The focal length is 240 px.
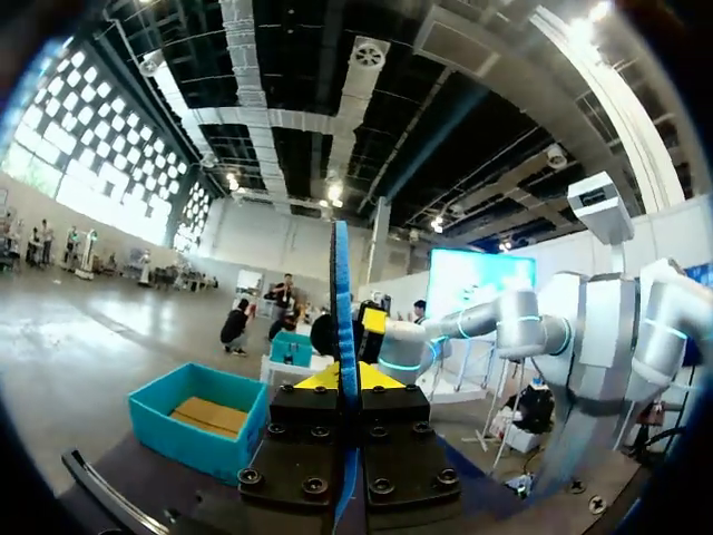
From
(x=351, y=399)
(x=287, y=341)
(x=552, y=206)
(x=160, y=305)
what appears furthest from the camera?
(x=160, y=305)

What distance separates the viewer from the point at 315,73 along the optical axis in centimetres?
303.0

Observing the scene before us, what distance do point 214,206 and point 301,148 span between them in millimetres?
4202

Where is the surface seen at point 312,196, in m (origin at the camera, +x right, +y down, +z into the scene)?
(-1.356, -2.459, 7.248)

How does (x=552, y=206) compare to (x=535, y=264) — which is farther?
(x=552, y=206)

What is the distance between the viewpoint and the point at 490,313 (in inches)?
21.12

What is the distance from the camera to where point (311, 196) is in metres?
7.314

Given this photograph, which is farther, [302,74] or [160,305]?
[160,305]

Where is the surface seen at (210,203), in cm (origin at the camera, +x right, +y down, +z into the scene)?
(-533.9, -257.2, 726.3)

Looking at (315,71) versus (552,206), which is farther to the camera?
(552,206)

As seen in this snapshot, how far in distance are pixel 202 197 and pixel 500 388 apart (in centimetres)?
963.8

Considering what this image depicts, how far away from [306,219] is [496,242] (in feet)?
20.310

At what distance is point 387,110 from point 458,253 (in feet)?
11.185

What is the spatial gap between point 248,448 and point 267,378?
111.6 cm

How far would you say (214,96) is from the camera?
10.881 ft

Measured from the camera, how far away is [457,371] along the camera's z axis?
129.75 inches

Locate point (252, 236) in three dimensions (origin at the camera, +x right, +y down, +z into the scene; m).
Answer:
(-3.422, -1.212, 7.320)

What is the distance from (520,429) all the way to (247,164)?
26.260ft

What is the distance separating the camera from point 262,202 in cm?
753.3

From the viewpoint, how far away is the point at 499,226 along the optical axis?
221.75 inches

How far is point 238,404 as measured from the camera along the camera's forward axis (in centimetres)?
65.6

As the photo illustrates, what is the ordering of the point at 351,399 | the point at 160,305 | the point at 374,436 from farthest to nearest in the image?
1. the point at 160,305
2. the point at 351,399
3. the point at 374,436

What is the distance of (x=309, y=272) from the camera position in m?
7.472
